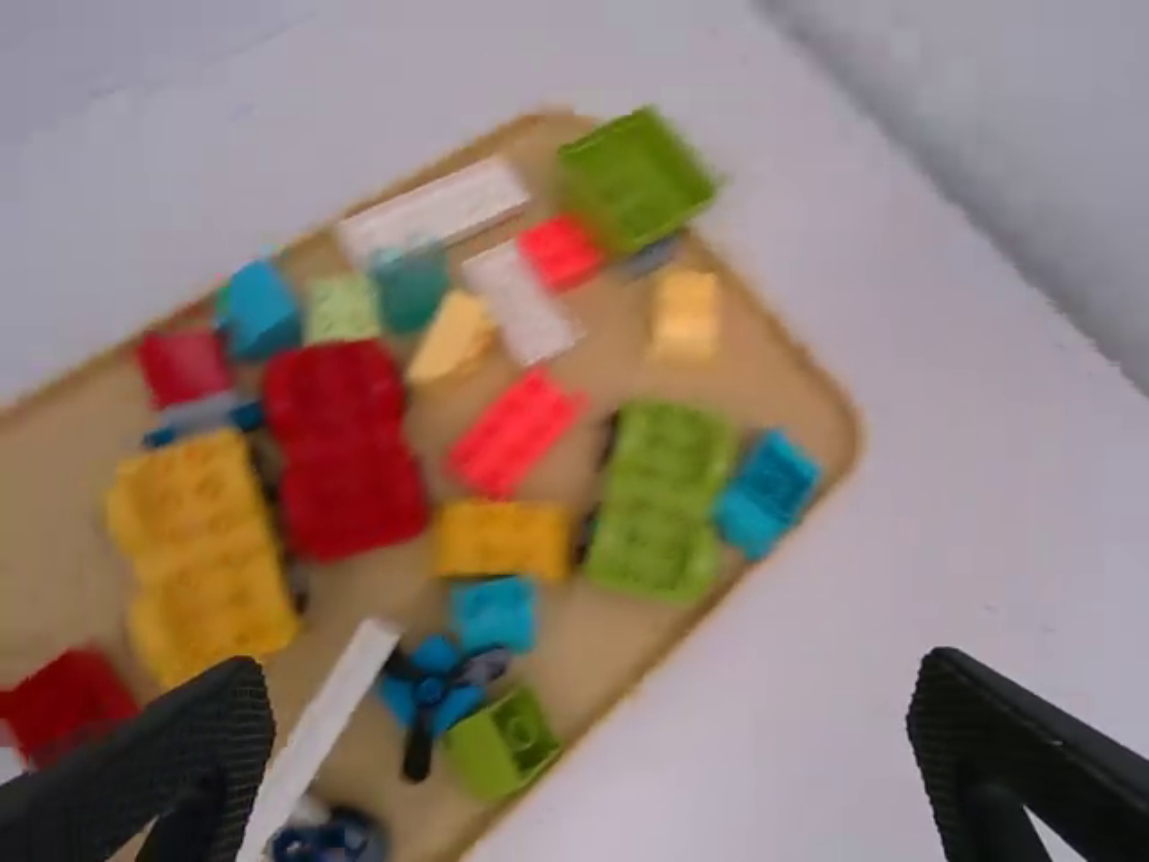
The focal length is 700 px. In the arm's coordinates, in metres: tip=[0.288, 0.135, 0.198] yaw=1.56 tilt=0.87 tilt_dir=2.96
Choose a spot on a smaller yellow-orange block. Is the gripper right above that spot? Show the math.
Smaller yellow-orange block: pixel (499, 541)
Going straight down, the gripper lands at: (491, 715)
Error right in the image ≈ 0.001 m
Error up in the image ≈ 0.072 m
Image right, in the arm's axes = (cos(yaw), sin(yaw)) = (cos(1.56), sin(1.56)) = (0.011, 1.000)
Image up, in the arm's axes = (-sin(yaw), cos(yaw)) = (-1.000, 0.011)
Move = error right * image right + error up * image up = 0.001 * (0.011, 1.000) + 0.072 * (-1.000, 0.011) = (-0.072, 0.002) m
Target = tip + move = (0.288, 0.135) + (-0.072, 0.002) = (0.216, 0.137) m
Length of the move = sqrt((-0.072)^2 + 0.002^2) = 0.072 m
Lined up (within 0.02 m)? 0.072 >= 0.02, so no
